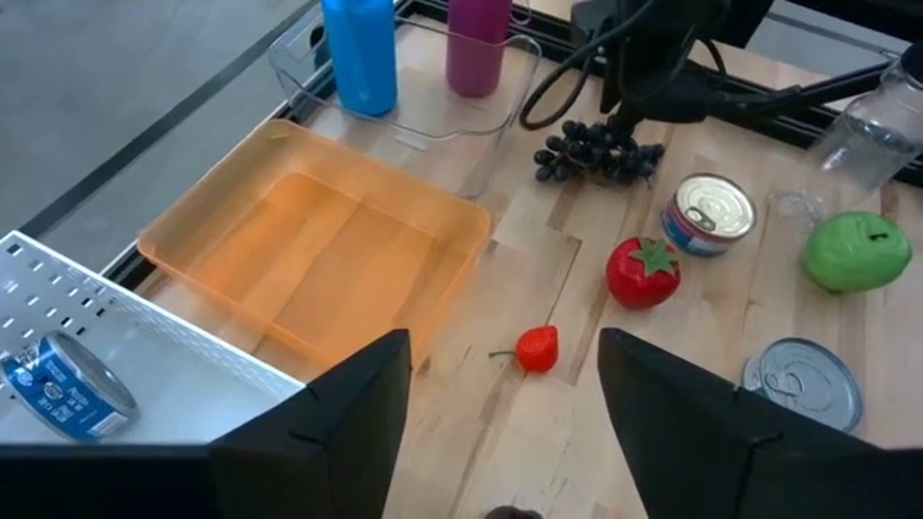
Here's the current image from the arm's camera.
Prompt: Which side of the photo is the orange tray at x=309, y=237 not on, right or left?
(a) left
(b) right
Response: (b)

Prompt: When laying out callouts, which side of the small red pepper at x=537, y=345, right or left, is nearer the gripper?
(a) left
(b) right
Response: (a)

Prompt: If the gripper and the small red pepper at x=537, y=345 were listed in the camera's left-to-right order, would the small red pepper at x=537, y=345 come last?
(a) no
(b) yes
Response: (b)

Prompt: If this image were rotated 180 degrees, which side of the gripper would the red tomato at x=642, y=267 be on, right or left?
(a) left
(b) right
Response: (a)

